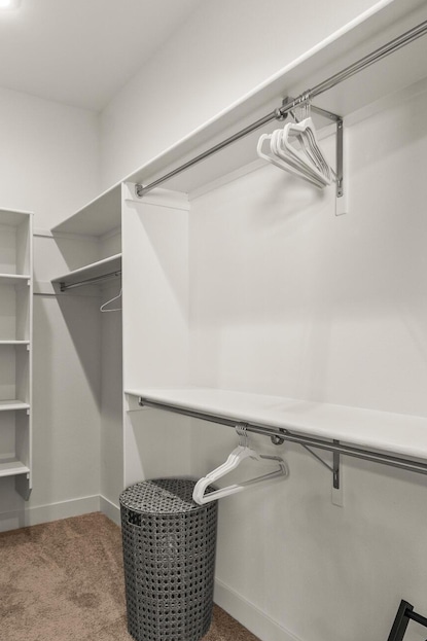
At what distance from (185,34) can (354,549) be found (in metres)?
2.44

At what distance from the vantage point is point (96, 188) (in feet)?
11.5

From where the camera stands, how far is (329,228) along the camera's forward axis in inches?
67.7

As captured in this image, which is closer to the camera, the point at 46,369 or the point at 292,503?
the point at 292,503

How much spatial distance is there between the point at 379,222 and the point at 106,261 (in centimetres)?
130

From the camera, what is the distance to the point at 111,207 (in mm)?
2607

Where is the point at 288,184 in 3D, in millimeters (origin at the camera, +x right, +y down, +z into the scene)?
(274, -502, 1869)

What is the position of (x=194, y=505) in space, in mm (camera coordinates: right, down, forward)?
(-77, 737, 1984)

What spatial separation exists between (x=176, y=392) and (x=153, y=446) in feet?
1.30

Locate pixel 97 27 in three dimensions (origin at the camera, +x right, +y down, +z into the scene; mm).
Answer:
(-610, -1530, 2572)

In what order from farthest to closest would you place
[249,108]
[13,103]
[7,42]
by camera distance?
[13,103]
[7,42]
[249,108]

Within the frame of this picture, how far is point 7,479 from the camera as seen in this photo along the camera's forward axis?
3.05 metres

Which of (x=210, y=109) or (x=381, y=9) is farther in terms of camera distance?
(x=210, y=109)

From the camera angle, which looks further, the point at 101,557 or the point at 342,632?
the point at 101,557

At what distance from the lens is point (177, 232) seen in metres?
2.36

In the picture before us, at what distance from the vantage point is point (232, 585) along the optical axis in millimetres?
2139

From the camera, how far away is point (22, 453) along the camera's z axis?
2.95 m

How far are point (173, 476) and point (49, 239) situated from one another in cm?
181

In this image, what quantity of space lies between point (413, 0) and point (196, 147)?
945 millimetres

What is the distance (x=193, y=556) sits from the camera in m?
1.94

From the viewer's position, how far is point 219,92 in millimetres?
2262

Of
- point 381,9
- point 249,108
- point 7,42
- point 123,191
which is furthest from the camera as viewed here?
point 7,42

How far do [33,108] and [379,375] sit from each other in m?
2.86
